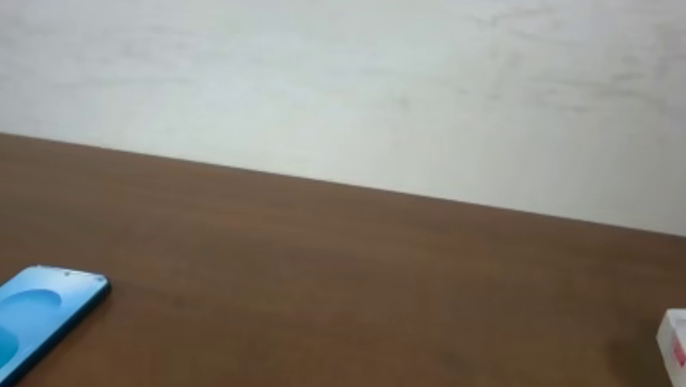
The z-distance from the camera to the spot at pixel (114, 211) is 55.3 cm.
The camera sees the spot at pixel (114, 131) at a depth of 69.6 cm.
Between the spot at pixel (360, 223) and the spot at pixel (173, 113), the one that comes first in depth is the spot at pixel (360, 223).
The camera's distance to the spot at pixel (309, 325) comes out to 40.9 cm.
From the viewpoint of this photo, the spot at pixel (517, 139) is 59.1 cm away.
